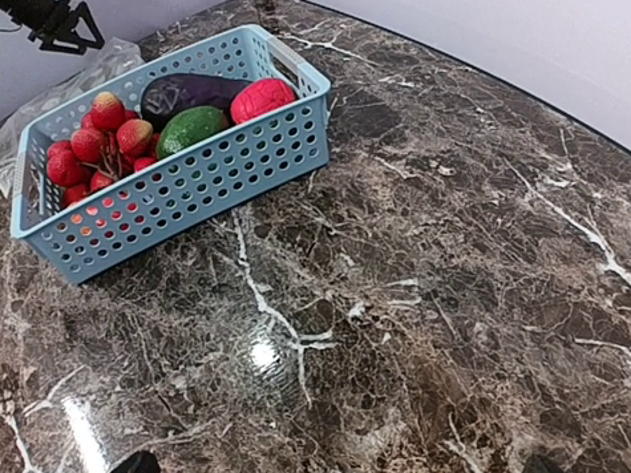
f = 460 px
The spot at pixel (87, 201) appears at a camera distance of 320 mm.
How much farther the spot at pixel (310, 191) is than the spot at pixel (169, 311) from the camera: 62 mm.
In camera coordinates, the spot at pixel (484, 13) has a depth of 485 mm.
The spot at pixel (116, 211) sits 348 mm from the camera.
The spot at pixel (32, 381) lies at a distance from the spot at pixel (484, 13) of about 614 mm.
From where the picture was taken, the spot at pixel (32, 381) is about 319 mm away.
From the viewpoint of this photo, the spot at pixel (593, 320) is 281 mm away.
